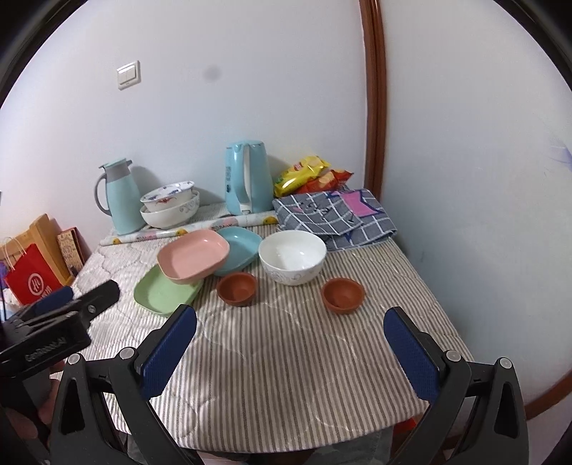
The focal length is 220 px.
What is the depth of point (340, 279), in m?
0.38
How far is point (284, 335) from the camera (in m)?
0.32
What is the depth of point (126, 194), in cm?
53.9
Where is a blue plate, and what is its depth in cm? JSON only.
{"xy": [243, 241], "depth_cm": 51.3}
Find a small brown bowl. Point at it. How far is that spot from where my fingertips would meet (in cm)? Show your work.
Where the fingertips would meet: at (292, 304), depth ≈ 12.9 cm
Small brown bowl: at (342, 294), depth ≈ 37.1 cm
Forward = object depth − fingertip depth = 37.1 − 12.9 = 24.2 cm
Right of the fingertips ≈ 9.0 cm
Down from the fingertips ≈ 5.2 cm
Total distance = √(forward² + right² + down²) = √(24.2² + 9.0² + 5.2²) = 26.3 cm
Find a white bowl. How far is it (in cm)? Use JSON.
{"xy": [292, 257], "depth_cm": 44.7}
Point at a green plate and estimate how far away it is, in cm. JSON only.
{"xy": [156, 293], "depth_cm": 38.9}
